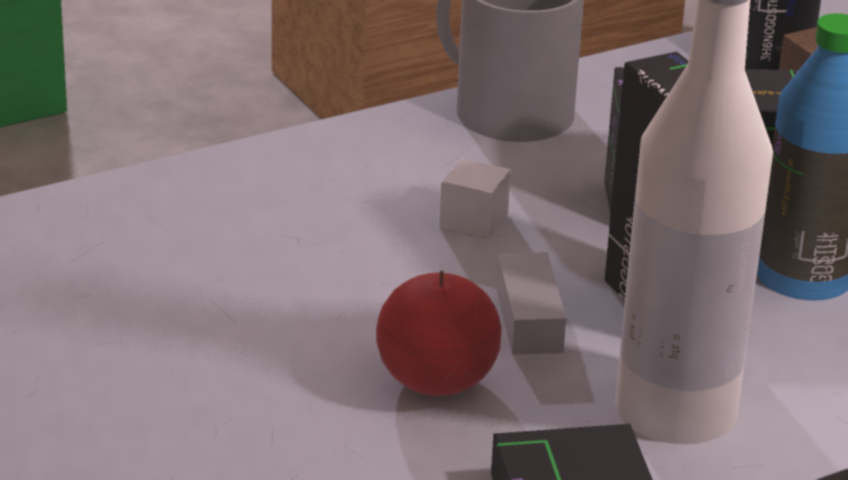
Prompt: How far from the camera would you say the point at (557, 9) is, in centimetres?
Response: ~163cm

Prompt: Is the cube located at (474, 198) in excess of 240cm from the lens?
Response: no

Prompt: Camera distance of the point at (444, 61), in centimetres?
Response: ~285cm

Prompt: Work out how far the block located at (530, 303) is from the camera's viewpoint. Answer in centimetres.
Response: ~145cm

